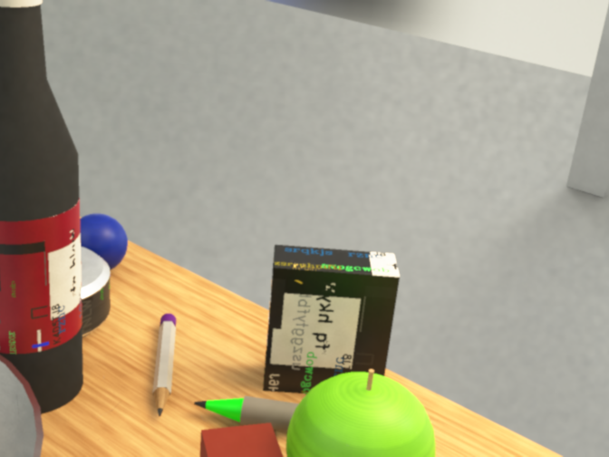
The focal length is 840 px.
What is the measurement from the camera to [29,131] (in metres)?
0.397

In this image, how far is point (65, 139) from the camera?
0.415m

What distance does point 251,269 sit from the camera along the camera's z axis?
7.147 ft

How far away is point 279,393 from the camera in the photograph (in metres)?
0.491

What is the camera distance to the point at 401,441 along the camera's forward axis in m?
0.372

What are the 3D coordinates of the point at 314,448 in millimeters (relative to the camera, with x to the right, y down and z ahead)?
(4, 99, 375)

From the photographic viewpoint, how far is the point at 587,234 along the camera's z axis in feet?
8.534

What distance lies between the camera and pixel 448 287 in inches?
85.99

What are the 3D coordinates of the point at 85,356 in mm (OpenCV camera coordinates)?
(-132, 78, 508)

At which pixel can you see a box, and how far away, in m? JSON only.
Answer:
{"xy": [327, 316], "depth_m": 0.471}

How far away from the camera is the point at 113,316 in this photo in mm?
553

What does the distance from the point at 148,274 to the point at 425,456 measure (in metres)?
0.295

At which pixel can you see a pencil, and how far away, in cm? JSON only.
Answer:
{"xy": [164, 361], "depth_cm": 49.4}

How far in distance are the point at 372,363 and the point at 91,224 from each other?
0.227 meters

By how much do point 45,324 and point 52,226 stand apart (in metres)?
0.055

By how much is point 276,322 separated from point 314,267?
0.039 metres
